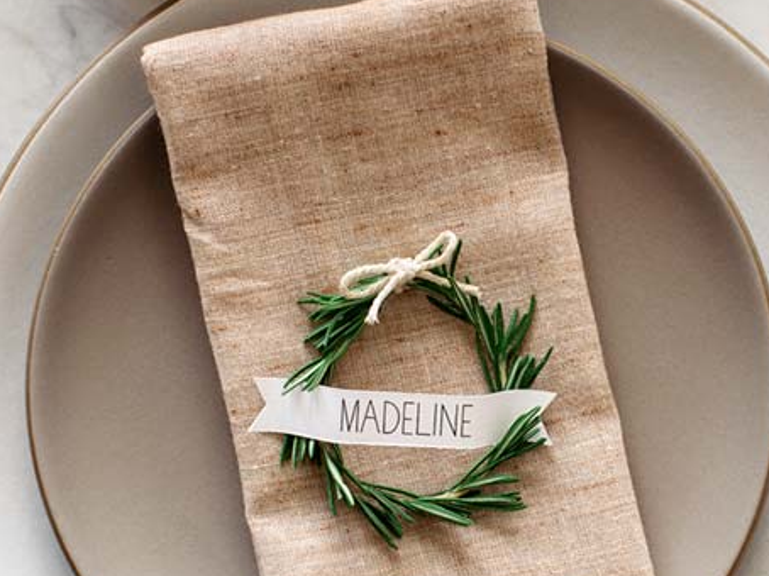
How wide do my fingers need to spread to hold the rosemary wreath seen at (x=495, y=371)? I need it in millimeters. About 72 mm.
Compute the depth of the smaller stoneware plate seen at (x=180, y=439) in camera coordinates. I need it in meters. About 0.588 m.
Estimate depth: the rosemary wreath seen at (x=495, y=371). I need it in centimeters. About 57.3 cm.
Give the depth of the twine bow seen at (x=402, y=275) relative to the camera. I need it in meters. About 0.565 m.
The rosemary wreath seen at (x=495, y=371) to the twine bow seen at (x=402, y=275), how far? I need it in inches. About 1.5 in.
